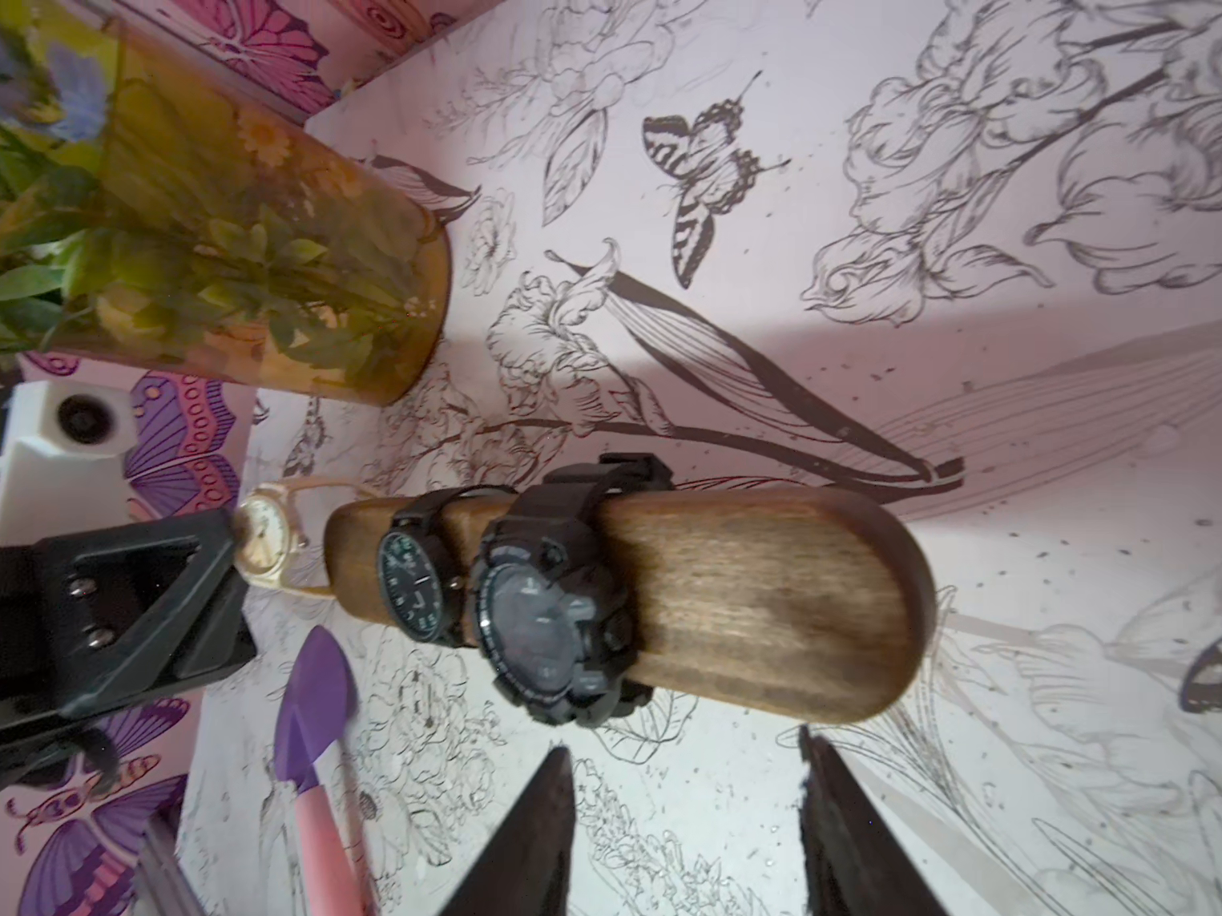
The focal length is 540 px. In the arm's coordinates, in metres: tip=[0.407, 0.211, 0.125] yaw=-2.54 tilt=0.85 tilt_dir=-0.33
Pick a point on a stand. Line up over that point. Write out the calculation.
Stand: at (723, 598)
Where the gripper would land: (782, 732)
Gap right in the image ≈ -0.011 m
Gap up in the image ≈ 0.028 m
Image right, in the arm's axes = (cos(yaw), sin(yaw)) = (cos(-2.54), sin(-2.54)) = (-0.824, -0.566)
Image up, in the arm's axes = (-sin(yaw), cos(yaw)) = (0.566, -0.824)
Move = gap right × image right + gap up × image up = -0.011 × (-0.824, -0.566) + 0.028 × (0.566, -0.824) = (0.025, -0.017) m
Target = tip + move = (0.407, 0.211) + (0.025, -0.017) = (0.432, 0.194) m
Distance to move = √(0.025² + (-0.017)²) = 0.030 m
Already lined up (within 0.02 m)? 0.030 ≥ 0.02, so no
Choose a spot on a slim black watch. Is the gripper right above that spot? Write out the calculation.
Slim black watch: at (415, 581)
Where the gripper would land: (782, 732)
Gap right in the image ≈ -0.125 m
Gap up in the image ≈ 0.031 m
Image right, in the arm's axes = (cos(yaw), sin(yaw)) = (cos(-2.54), sin(-2.54)) = (-0.824, -0.566)
Image up, in the arm's axes = (-sin(yaw), cos(yaw)) = (0.566, -0.824)
Move = gap right × image right + gap up × image up = -0.125 × (-0.824, -0.566) + 0.031 × (0.566, -0.824) = (0.121, 0.045) m
Target = tip + move = (0.407, 0.211) + (0.121, 0.045) = (0.528, 0.256) m
Distance to move = √(0.121² + 0.045²) = 0.129 m
Lined up (within 0.02 m)? 0.129 ≥ 0.02, so no
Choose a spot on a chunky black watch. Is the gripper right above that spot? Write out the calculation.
Chunky black watch: at (546, 618)
Where the gripper would land: (782, 732)
Gap right in the image ≈ -0.055 m
Gap up in the image ≈ 0.023 m
Image right, in the arm's axes = (cos(yaw), sin(yaw)) = (cos(-2.54), sin(-2.54)) = (-0.824, -0.566)
Image up, in the arm's axes = (-sin(yaw), cos(yaw)) = (0.566, -0.824)
Move = gap right × image right + gap up × image up = -0.055 × (-0.824, -0.566) + 0.023 × (0.566, -0.824) = (0.058, 0.012) m
Target = tip + move = (0.407, 0.211) + (0.058, 0.012) = (0.465, 0.223) m
Distance to move = √(0.058² + 0.012²) = 0.059 m
Lined up (within 0.02 m)? 0.059 ≥ 0.02, so no
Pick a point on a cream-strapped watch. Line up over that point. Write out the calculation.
Cream-strapped watch: at (267, 532)
Where the gripper would land: (782, 732)
Gap right in the image ≈ -0.205 m
Gap up in the image ≈ 0.048 m
Image right, in the arm's axes = (cos(yaw), sin(yaw)) = (cos(-2.54), sin(-2.54)) = (-0.824, -0.566)
Image up, in the arm's axes = (-sin(yaw), cos(yaw)) = (0.566, -0.824)
Move = gap right × image right + gap up × image up = -0.205 × (-0.824, -0.566) + 0.048 × (0.566, -0.824) = (0.196, 0.076) m
Target = tip + move = (0.407, 0.211) + (0.196, 0.076) = (0.603, 0.287) m
Distance to move = √(0.196² + 0.076²) = 0.210 m
Already lined up (within 0.02 m)? 0.210 ≥ 0.02, so no
